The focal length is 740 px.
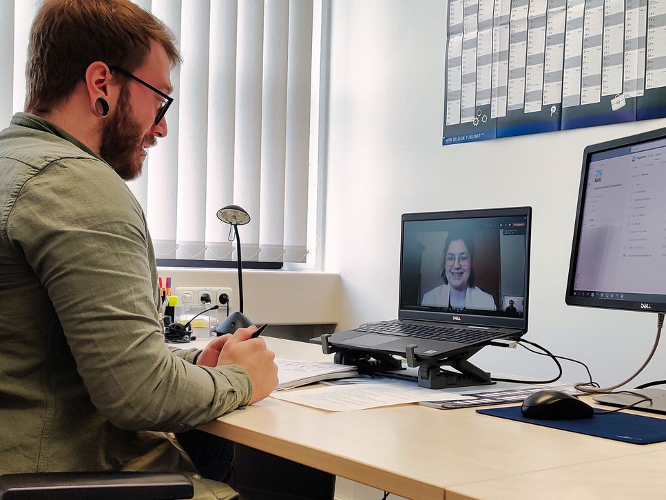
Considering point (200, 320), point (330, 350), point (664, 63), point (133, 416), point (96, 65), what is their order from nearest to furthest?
point (133, 416) < point (96, 65) < point (330, 350) < point (664, 63) < point (200, 320)

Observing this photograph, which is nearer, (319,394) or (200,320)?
(319,394)

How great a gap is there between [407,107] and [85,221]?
77.0 inches

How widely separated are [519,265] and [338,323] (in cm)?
164

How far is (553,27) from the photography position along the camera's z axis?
2217mm

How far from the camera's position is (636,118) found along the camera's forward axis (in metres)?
2.01

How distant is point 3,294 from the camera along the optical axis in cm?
98

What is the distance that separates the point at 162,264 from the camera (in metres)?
2.70

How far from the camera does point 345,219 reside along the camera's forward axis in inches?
119

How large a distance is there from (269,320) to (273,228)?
0.36 meters

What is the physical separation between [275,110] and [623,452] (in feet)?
7.45

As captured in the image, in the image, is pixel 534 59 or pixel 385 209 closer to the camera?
pixel 534 59

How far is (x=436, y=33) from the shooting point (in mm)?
2635

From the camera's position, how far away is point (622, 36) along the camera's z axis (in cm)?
204

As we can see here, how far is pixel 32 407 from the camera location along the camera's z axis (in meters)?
1.00

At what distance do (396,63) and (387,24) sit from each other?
0.56ft

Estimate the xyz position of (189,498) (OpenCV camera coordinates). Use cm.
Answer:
(-17, 30, 90)

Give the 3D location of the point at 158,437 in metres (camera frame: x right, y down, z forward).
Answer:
(-0.26, 0.28, 1.14)

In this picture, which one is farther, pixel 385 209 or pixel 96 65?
pixel 385 209

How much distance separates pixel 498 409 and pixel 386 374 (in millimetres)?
379

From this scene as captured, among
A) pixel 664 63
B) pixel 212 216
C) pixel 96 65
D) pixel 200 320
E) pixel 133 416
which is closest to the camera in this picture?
pixel 133 416

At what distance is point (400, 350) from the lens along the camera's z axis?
1.41 m

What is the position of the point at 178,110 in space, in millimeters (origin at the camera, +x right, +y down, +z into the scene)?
(-559, -503, 2700)
